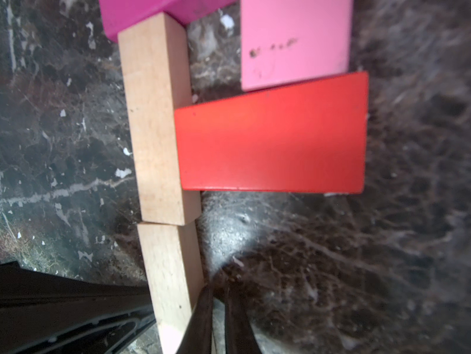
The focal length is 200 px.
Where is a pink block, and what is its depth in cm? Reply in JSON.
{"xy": [295, 33], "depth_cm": 5.4}
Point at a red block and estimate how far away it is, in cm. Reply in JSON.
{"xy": [283, 139], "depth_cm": 6.0}
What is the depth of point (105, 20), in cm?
8.2
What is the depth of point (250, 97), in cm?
6.3
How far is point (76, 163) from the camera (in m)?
0.133
